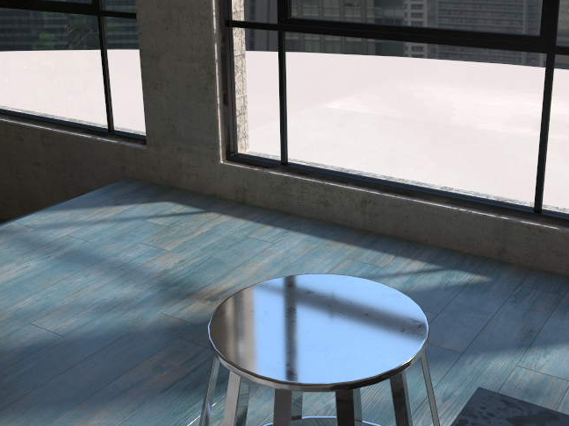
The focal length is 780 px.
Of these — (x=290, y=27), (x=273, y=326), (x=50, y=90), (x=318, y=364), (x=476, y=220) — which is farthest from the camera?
(x=50, y=90)

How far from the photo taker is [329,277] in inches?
70.5

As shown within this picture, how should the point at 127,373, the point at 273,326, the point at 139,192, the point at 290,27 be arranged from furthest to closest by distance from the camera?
the point at 139,192, the point at 290,27, the point at 127,373, the point at 273,326

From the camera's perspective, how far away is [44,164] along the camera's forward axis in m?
4.37

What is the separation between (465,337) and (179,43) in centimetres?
191

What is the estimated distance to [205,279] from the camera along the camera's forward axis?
2886mm

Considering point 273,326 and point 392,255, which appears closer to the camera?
point 273,326

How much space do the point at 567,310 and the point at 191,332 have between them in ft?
4.08

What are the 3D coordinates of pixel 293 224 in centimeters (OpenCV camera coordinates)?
(4, 5, 335)

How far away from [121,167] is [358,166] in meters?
1.36

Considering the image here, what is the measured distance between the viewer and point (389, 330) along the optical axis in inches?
61.6

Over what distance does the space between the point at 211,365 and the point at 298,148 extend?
1948mm

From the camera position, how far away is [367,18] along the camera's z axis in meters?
3.04

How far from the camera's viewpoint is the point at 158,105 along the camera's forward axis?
147 inches

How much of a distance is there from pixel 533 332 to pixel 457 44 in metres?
1.09

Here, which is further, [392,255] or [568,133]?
[392,255]

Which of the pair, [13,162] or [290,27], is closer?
[290,27]

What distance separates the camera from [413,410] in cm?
211

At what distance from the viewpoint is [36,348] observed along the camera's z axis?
247cm

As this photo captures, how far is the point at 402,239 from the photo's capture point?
3.17 metres

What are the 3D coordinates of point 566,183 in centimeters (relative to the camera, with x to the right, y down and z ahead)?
(103, -11, 280)

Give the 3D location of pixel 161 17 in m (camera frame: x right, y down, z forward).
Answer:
(-0.57, -0.90, 3.55)

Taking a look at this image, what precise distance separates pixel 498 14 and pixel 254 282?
4.30 feet
